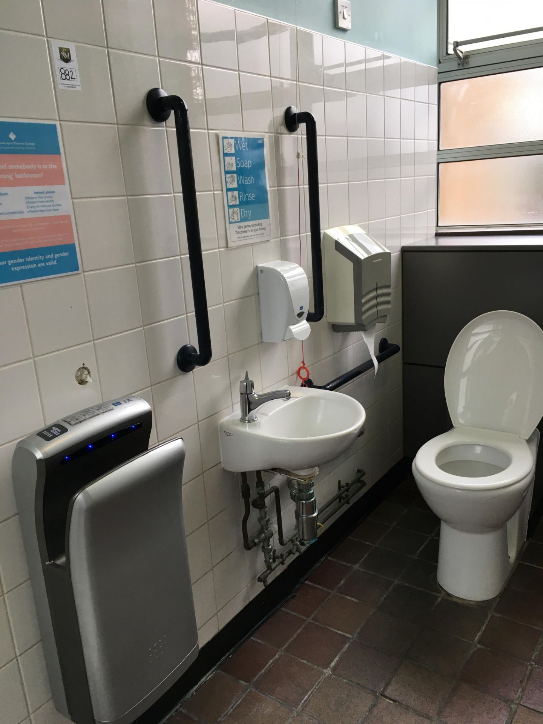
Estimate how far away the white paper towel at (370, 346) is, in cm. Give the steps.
Endpoints: (373, 325), (376, 375)
Actual size: about 20.4 cm
Apparent size = sqrt((376 - 373)^2 + (375 - 325)^2) = 50 px
Focal length: about 590 px
Distance from the camera = focal length * actual size / apparent size = 590 * 20.4 / 50 = 240.7 cm
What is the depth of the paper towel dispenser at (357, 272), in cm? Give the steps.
Endpoints: (355, 225), (359, 331)
Actual size: about 38.7 cm
Apparent size = sqrt((359 - 355)^2 + (331 - 225)^2) = 106 px
Distance from the camera = focal length * actual size / apparent size = 590 * 38.7 / 106 = 215.4 cm
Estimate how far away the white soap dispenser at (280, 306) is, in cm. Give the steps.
Endpoints: (278, 260), (282, 342)
Actual size: about 25.1 cm
Apparent size = sqrt((282 - 278)^2 + (342 - 260)^2) = 82 px
Distance from the camera = focal length * actual size / apparent size = 590 * 25.1 / 82 = 180.6 cm
